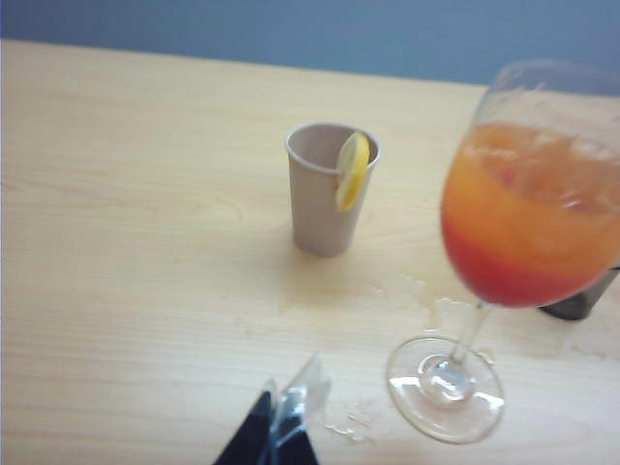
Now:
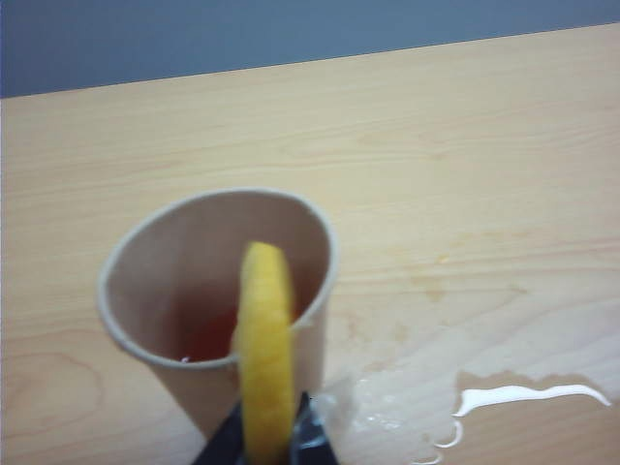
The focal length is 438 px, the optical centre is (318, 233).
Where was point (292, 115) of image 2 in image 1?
[352, 106]
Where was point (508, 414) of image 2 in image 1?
[441, 262]
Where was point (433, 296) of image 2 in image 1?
[418, 213]
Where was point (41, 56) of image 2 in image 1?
[187, 30]
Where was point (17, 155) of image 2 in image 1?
[171, 93]
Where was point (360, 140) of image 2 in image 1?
[394, 131]
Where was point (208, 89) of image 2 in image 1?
[296, 78]
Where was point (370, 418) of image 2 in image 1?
[374, 250]
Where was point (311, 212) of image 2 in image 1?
[373, 137]
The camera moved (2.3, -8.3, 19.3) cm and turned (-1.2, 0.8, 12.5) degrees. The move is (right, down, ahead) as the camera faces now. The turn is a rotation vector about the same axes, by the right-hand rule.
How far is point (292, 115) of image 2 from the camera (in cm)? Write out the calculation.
In image 1: (352, 106)
Lens distortion: small
Without the rotation = (352, 106) rotated by (1.2, -0.8, -12.5) degrees = (317, 92)
Shift in x = 317 - 292 = 25 px
Pixels from centre = 317 - 318 = -1 px
Depth = (focal length × move right - pixels from centre × move ahead) / shift = (438 × 2.3 - (-1) × 19.3) / 25 = (1007.4 - (-19.3)) / 25 = 1026.7 / 25 = 41.1 cm
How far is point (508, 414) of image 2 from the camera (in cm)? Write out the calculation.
In image 1: (441, 262)
Lens distortion: small
Without the rotation = (441, 262) rotated by (1.2, -0.8, -12.5) degrees = (437, 226)
Shift in y = 226 - 414 = -188 px
Pixels from centre = 226 - 233 = -7 px
Depth = (focal length × move down - pixels from centre × move ahead) / shift = (438 × (-8.3) - (-7) × 19.3) / (-188) = (-3635.4 - (-135.1)) / (-188) = -3500.3 / (-188) = 18.6 cm
